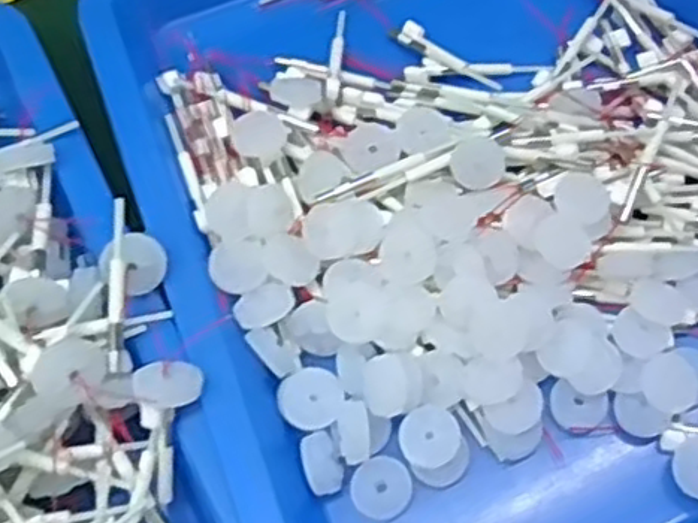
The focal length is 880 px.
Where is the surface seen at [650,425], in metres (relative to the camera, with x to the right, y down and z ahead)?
(0.109, 0.059, 0.306)

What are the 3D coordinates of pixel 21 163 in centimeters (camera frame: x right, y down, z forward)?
(-11.7, -3.7, 35.0)

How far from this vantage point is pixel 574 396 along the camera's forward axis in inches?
12.30

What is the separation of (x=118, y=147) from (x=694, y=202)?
0.225 m

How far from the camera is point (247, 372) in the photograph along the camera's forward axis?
31.7 cm

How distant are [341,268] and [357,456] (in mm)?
68

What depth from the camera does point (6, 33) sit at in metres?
0.381

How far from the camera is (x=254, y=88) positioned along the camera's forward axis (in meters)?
0.373

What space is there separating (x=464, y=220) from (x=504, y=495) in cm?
9.9

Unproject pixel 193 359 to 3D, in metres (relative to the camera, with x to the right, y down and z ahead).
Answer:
(-0.049, 0.032, 0.312)

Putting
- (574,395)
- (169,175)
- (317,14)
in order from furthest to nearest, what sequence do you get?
(317,14) → (169,175) → (574,395)

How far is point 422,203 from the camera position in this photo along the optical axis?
0.324 metres

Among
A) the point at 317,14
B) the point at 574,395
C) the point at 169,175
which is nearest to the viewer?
the point at 574,395

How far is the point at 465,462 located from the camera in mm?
315

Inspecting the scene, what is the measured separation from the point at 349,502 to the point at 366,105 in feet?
0.520

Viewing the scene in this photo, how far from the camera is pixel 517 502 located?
309mm

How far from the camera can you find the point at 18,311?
31.4 centimetres

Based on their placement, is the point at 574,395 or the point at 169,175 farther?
the point at 169,175

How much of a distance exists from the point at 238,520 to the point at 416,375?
0.074 m

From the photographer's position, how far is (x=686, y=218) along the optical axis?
0.332 meters

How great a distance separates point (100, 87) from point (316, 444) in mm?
167
